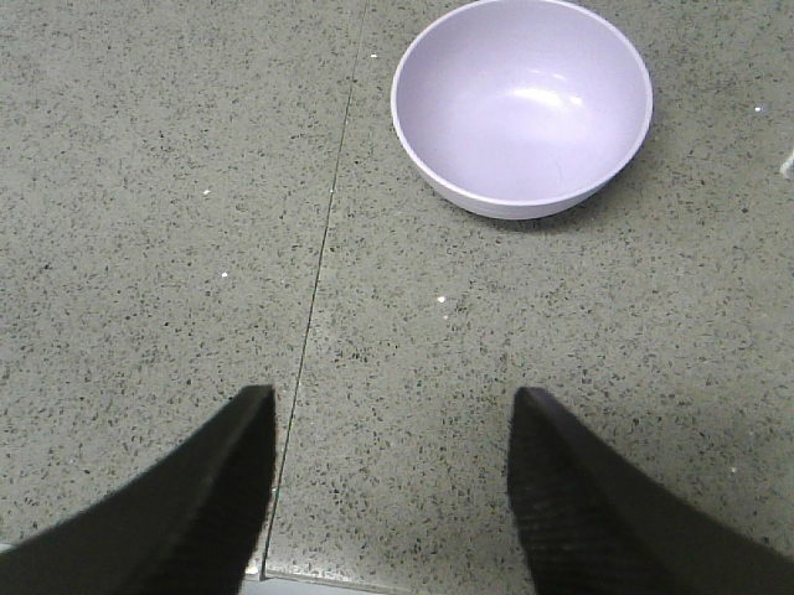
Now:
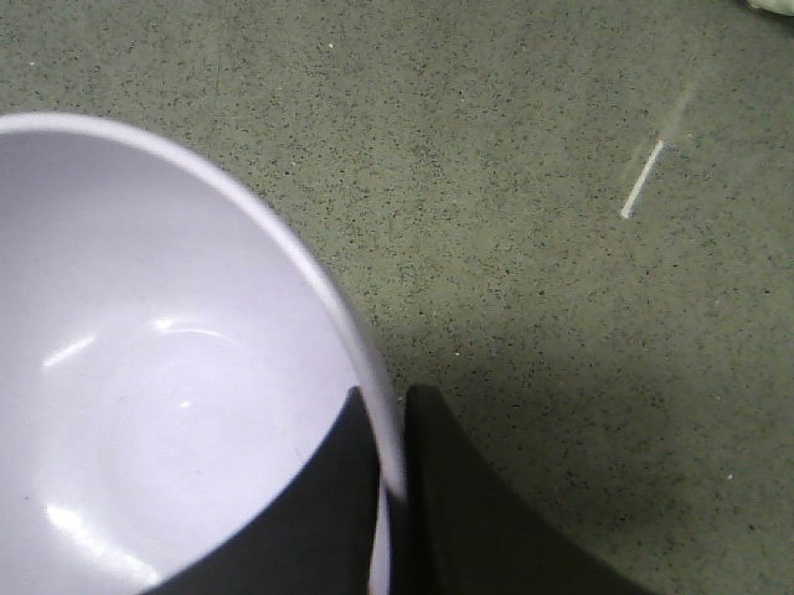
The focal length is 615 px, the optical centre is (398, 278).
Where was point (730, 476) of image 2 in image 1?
out of view
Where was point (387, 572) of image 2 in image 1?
moved
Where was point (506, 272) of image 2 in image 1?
[700, 182]
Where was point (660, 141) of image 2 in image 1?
out of view
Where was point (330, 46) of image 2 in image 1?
out of view
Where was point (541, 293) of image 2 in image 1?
[742, 210]
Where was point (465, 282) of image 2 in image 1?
[648, 189]
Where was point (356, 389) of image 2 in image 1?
on the gripper
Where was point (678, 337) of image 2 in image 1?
out of view
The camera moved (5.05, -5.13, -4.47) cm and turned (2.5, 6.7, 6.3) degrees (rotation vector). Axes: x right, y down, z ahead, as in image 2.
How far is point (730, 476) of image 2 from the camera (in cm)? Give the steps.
Same point in image 1: out of view, so can't triangulate
Depth ≈ 36.9 cm
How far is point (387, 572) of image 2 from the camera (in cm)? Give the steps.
Same point in image 1: it moved, so can't triangulate
Depth ≈ 10.1 cm
